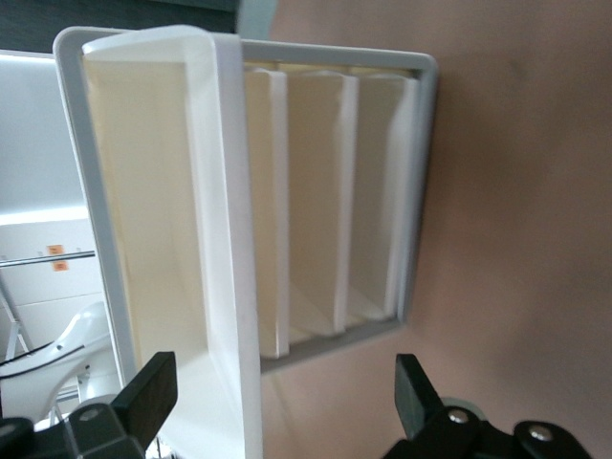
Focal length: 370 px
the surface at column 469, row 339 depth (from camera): 0.34 metres
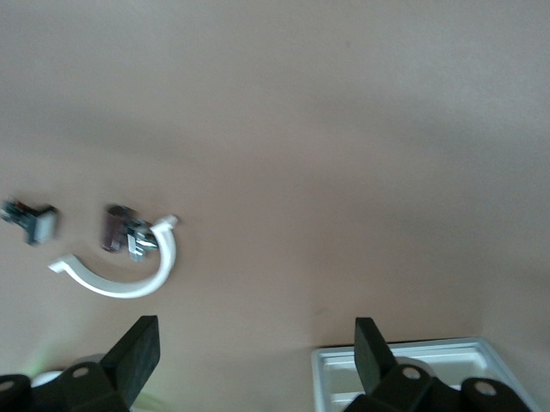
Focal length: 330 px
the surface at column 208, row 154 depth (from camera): 0.42 metres
